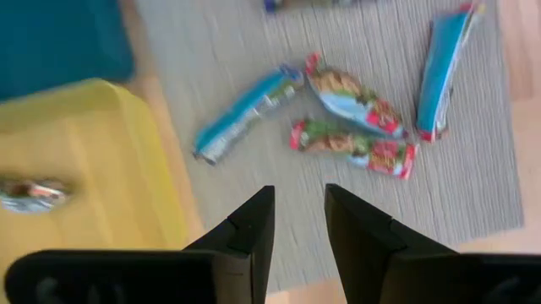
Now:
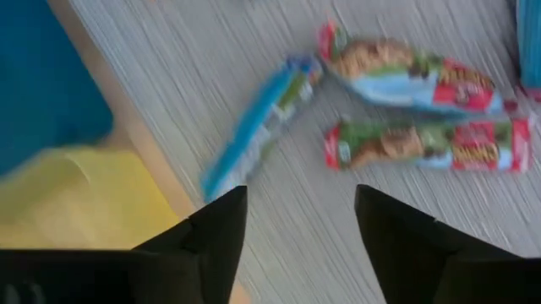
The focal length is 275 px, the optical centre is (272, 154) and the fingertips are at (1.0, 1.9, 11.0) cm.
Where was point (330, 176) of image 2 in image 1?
[290, 154]
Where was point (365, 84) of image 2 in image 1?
[329, 98]
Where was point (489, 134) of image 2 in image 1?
[393, 151]
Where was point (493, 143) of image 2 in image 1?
[394, 157]
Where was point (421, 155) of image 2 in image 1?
[351, 154]
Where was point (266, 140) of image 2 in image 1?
[254, 118]
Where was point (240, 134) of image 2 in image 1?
[236, 109]
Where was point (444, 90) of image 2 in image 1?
[373, 116]
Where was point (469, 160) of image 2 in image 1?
[378, 164]
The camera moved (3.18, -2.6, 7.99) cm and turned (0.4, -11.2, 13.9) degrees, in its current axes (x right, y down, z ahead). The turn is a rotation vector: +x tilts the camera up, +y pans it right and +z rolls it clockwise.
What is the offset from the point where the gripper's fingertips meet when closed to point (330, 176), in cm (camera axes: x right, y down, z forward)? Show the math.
Match in image 1: (290, 154)
Lens distortion: small
With the camera's turn undone = (290, 154) rotated by (-0.4, 11.2, -13.9) degrees = (345, 145)
Parallax in y = 145 - 176 = -31 px
Pixels from centre = 145 - 154 = -9 px
Depth = (focal length * move down - pixels from centre * move ahead) / parallax = (275 * (-2.6) - (-9) * 7.99) / (-31) = (-715 - (-71.91)) / (-31) = -643.09 / (-31) = 20.7 cm
Right of the camera = (x - centre x) * depth / focal length = (330 - 272) * 20.7 / 275 = 4.4 cm
Down from the camera = (y - centre y) * depth / focal length = (176 - 154) * 20.7 / 275 = 1.7 cm
Offset = (right, down, depth) - fingertips = (4.4, 1.7, 20.7) - (1.0, 1.9, 11.0) = (3.4, -0.2, 9.7) cm
If I closed now, would that point be between the fingertips? no
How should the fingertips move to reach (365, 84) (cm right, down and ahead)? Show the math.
Match in image 1: (329, 98)
Lens distortion: small
With the camera's turn undone = (329, 98) rotated by (-0.4, 11.2, -13.9) degrees = (371, 77)
Parallax in y = 77 - 84 = -7 px, too small to triangulate
Depth: about 18.1 cm
Right of the camera = (x - centre x) * depth / focal length = (365 - 272) * 18.1 / 275 = 6.1 cm
Down from the camera = (y - centre y) * depth / focal length = (84 - 154) * 18.1 / 275 = -4.6 cm
Offset = (right, down, depth) - fingertips = (6.1, -4.6, 18.1) - (1.0, 1.9, 11.0) = (5.1, -6.5, 7.1) cm
If I closed now, would that point be between the fingertips? no
